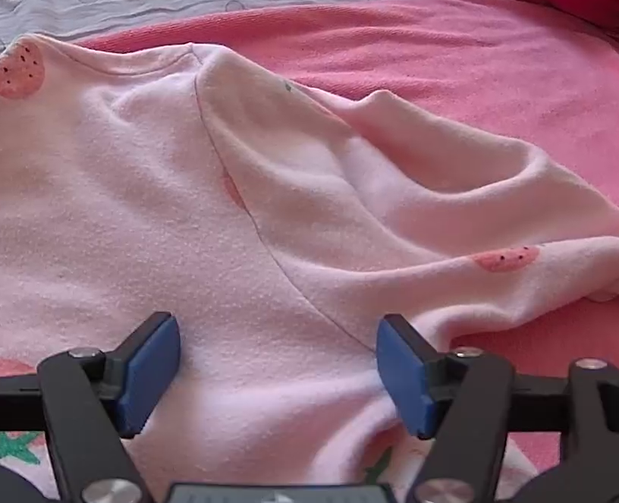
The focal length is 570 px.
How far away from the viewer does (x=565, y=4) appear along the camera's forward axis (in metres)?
0.415

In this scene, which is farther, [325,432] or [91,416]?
[325,432]

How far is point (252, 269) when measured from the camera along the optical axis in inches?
6.38

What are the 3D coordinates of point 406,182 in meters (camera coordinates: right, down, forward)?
(0.035, -0.024, 0.200)

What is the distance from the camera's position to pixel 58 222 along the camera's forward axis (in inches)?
6.43

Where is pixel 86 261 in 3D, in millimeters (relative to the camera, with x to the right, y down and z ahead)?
(-65, 4, 157)

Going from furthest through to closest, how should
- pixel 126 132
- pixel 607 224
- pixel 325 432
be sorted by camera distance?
pixel 607 224 → pixel 126 132 → pixel 325 432

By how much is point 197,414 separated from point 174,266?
0.047 m

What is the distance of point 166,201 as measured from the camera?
6.93 inches

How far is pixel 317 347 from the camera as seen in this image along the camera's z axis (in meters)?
0.151

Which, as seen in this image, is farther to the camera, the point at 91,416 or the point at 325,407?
the point at 325,407

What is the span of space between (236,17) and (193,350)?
0.207 m

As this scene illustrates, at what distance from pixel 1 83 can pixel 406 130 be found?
0.508 feet

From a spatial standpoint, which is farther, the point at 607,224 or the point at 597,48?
the point at 597,48

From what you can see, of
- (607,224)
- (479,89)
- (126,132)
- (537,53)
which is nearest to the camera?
(126,132)

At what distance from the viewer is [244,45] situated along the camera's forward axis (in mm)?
283

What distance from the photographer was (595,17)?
41.7 centimetres

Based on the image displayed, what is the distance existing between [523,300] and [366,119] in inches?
3.74

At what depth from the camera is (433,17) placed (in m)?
0.380

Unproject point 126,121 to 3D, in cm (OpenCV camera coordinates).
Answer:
(-6.5, -4.6, 19.1)

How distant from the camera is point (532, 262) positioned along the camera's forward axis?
17.4 cm

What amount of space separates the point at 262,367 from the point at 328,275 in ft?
0.109

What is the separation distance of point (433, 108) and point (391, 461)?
20.5cm
